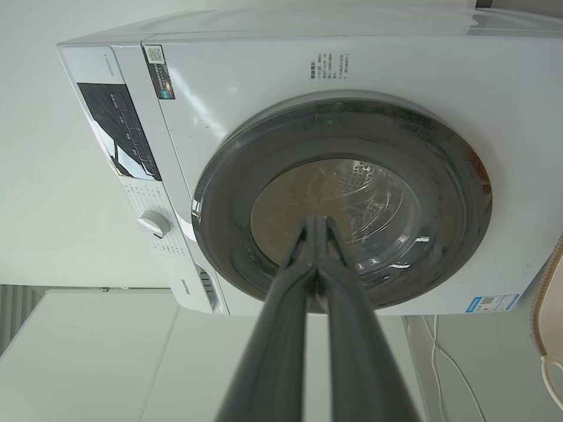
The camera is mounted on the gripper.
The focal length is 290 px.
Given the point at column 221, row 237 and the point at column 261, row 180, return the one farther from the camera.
The point at column 221, row 237
